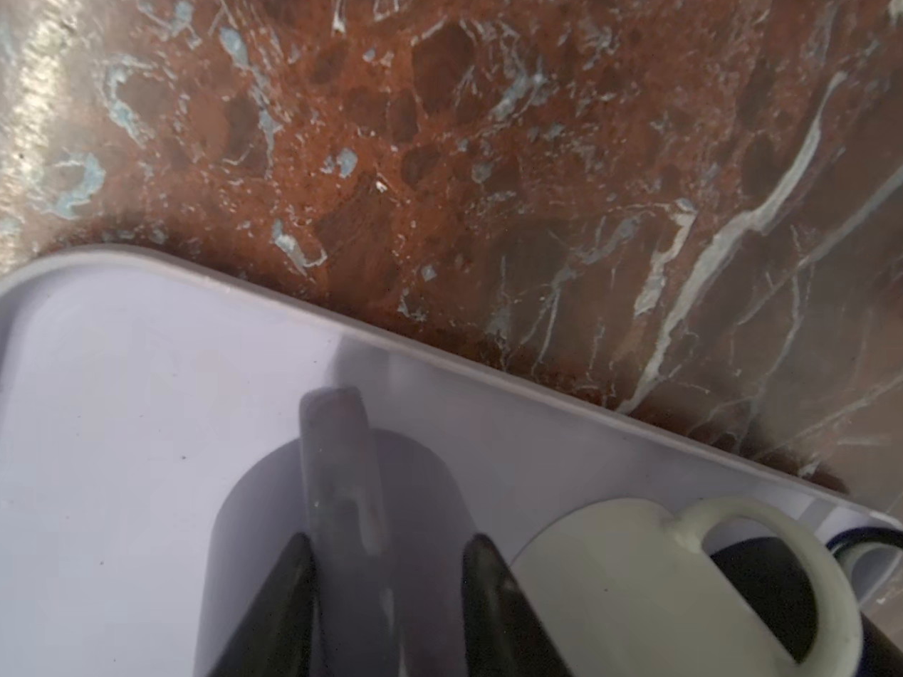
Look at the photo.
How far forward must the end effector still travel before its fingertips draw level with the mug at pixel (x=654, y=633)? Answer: Something like 0.9 in.
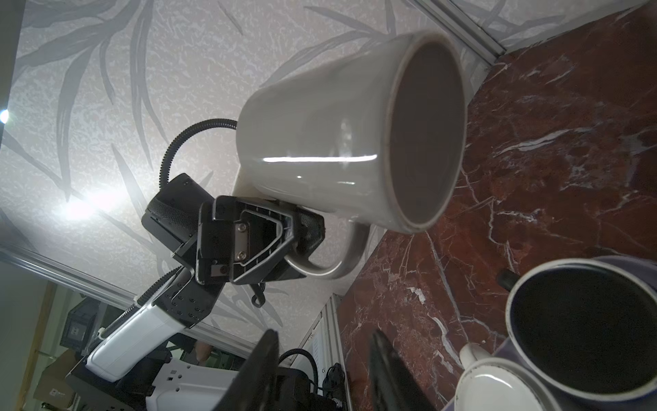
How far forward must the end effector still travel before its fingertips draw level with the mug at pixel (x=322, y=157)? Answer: Something like 1.0 in.
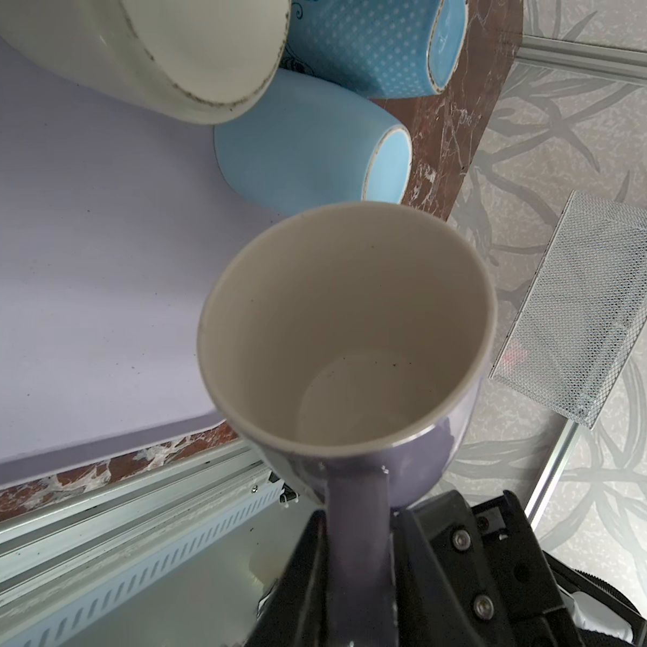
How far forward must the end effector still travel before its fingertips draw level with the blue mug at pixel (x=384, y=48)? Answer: Something like 7.2 in.
